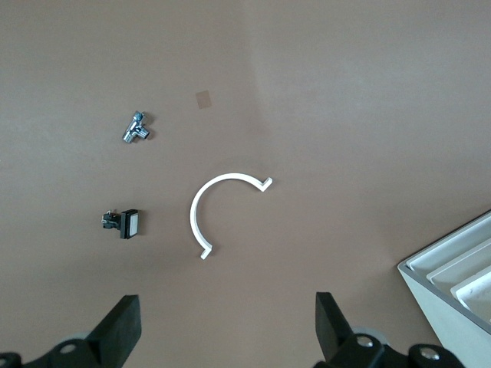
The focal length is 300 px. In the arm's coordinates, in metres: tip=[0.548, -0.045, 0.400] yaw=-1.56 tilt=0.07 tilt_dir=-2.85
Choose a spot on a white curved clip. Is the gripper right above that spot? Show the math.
White curved clip: at (239, 176)
Going straight down, the gripper lands at: (238, 188)
Error right in the image ≈ 0.002 m
Error up in the image ≈ 0.023 m
Image right, in the arm's axes = (cos(yaw), sin(yaw)) = (cos(-1.56), sin(-1.56)) = (0.011, -1.000)
Image up, in the arm's axes = (-sin(yaw), cos(yaw)) = (1.000, 0.011)
Move = error right × image right + error up × image up = 0.002 × (0.011, -1.000) + 0.023 × (1.000, 0.011) = (0.023, -0.002) m
New position = tip + move = (0.548, -0.045) + (0.023, -0.002) = (0.571, -0.047) m
Length of the move = √(0.023² + (-0.002)²) = 0.023 m
Lined up (within 0.02 m)? 0.023 ≥ 0.02, so no
